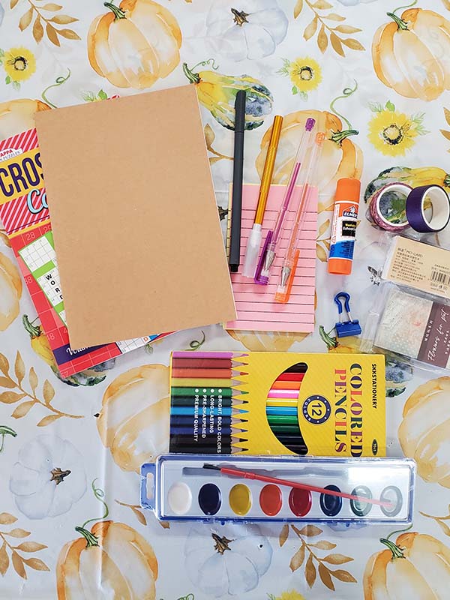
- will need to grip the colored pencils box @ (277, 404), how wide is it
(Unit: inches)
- roughly 3.4 inches
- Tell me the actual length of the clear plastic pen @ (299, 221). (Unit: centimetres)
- roughly 15.3 centimetres
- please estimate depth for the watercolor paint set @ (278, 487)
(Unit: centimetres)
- roughly 74.8 centimetres
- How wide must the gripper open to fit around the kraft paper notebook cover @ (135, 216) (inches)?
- roughly 5.6 inches
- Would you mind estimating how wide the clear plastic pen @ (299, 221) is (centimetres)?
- roughly 0.8 centimetres
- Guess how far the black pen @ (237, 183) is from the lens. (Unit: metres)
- roughly 0.779 metres
